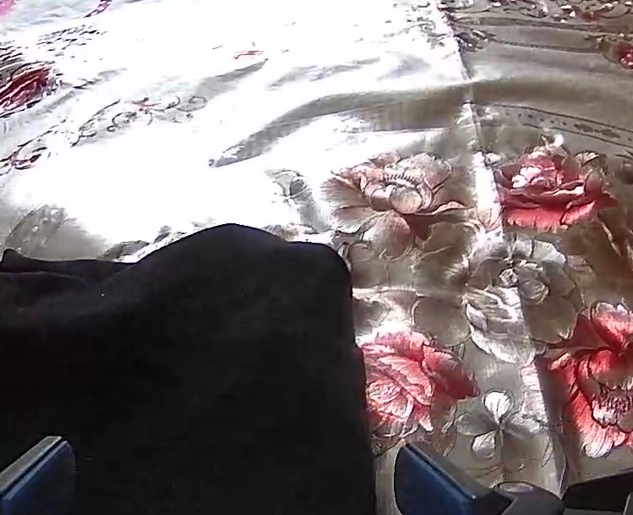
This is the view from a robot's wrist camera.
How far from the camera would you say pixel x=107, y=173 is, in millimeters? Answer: About 483 millimeters.
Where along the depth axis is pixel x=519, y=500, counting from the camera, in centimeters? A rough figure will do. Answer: It's about 9 centimeters away.
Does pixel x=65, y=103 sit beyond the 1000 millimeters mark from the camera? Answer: Nope
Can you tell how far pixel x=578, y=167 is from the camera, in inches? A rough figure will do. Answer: Roughly 18 inches.
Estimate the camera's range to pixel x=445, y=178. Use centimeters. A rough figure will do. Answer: Somewhere near 46 centimeters.
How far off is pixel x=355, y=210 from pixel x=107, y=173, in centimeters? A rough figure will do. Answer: About 20 centimeters apart.
